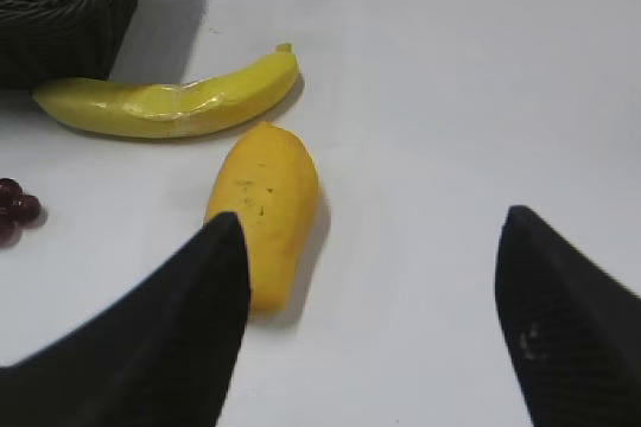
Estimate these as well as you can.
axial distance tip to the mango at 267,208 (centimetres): 17.4
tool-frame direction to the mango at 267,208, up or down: down
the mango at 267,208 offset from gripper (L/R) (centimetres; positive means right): -5.6
